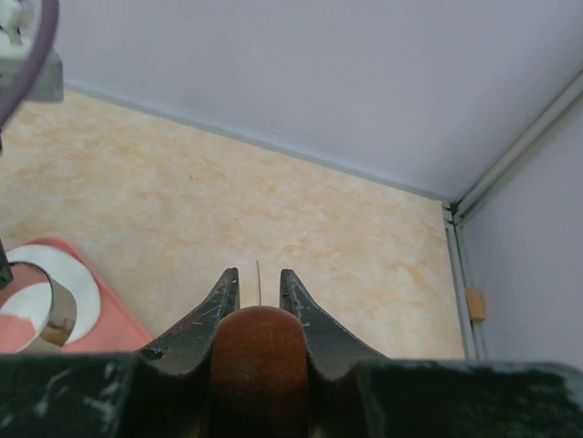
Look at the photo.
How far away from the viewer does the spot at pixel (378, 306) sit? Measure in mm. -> The camera is separated from the spot at pixel (378, 306) by 508 mm.
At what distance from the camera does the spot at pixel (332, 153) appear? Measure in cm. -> Relative to the camera, the spot at pixel (332, 153) sits at a depth of 66.0 cm.
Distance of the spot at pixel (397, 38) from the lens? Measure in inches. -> Seen from the camera, the spot at pixel (397, 38) lies at a depth of 20.2 in.
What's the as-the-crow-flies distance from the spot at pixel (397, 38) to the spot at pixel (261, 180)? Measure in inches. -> Between the spot at pixel (397, 38) and the spot at pixel (261, 180), the distance is 10.3 in.
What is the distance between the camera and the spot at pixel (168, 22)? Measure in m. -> The camera is separated from the spot at pixel (168, 22) by 0.526 m.
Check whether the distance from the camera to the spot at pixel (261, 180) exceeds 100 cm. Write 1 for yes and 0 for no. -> 0
